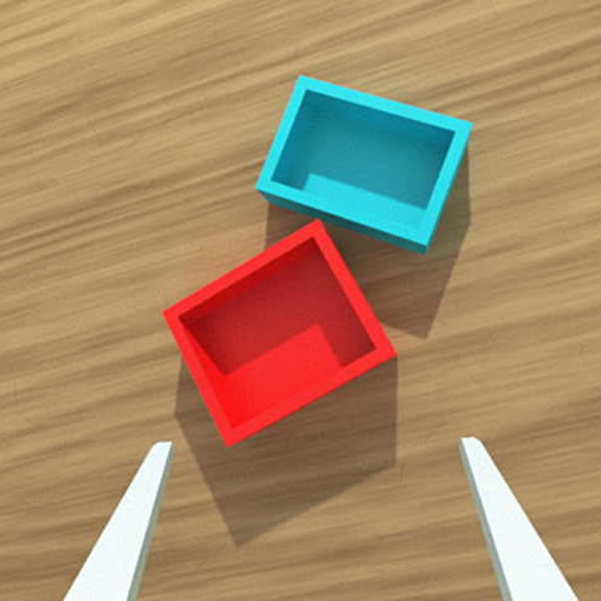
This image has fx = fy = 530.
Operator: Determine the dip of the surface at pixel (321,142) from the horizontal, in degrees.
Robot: 0°
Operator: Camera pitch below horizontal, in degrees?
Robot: 76°
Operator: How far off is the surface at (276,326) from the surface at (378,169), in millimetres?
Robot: 106 millimeters
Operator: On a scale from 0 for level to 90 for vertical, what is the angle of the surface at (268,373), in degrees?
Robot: 0°
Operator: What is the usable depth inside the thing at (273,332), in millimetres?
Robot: 25 millimeters
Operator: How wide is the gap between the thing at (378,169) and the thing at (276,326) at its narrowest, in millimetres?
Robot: 6 millimeters
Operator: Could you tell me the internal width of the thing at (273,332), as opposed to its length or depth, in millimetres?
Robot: 66 millimeters
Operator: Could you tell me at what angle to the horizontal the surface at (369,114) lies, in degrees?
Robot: 90°
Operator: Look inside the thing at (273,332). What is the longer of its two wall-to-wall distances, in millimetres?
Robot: 84 millimeters
